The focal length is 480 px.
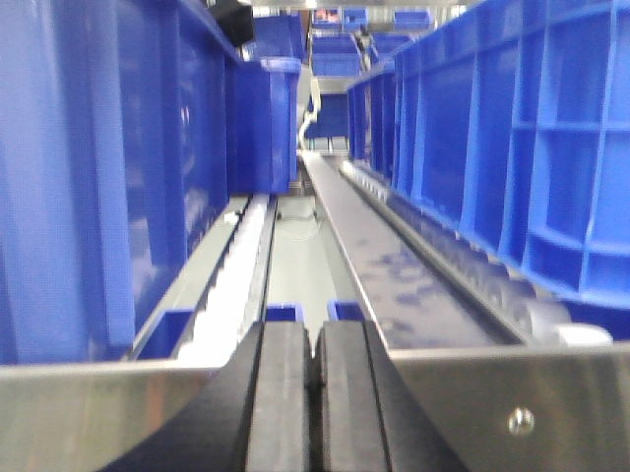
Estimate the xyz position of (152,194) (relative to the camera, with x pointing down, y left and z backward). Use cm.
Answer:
(-1.1, 8.2, -26.4)

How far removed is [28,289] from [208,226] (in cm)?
26.8

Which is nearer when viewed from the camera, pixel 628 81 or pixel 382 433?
pixel 382 433

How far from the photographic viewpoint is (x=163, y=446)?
0.067 meters

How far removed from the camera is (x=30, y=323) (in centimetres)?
17.9

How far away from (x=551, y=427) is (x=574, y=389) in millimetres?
16

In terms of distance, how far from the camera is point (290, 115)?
65.0cm

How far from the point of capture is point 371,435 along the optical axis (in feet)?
0.238

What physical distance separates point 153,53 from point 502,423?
0.247m

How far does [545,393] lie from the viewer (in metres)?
0.177

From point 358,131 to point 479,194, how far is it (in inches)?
20.39

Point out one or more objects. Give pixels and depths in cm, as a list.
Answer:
- steel cross beam [551, 403]: 17.8 cm
- grey metal lane [394, 275]: 29.7 cm

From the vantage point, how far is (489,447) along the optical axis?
175 millimetres

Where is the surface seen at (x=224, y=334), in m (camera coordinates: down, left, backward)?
(0.059, 0.038, -0.237)

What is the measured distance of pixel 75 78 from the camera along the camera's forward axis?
179 mm

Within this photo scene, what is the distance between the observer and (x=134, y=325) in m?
0.217

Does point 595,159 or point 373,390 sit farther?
point 595,159

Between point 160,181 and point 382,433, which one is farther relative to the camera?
point 160,181
